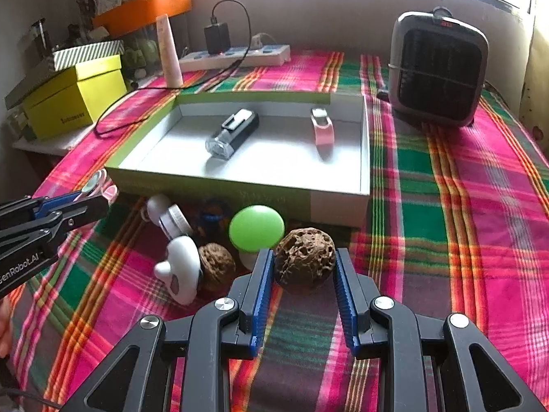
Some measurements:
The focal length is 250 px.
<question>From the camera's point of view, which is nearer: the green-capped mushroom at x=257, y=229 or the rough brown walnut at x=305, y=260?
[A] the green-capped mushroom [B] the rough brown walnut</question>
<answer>B</answer>
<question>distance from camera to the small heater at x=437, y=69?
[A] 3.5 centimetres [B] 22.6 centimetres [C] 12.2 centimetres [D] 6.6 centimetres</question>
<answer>B</answer>
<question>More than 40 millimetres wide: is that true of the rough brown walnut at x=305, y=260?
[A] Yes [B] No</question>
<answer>B</answer>
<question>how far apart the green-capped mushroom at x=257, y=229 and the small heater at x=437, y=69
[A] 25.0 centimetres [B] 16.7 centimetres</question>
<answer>A</answer>
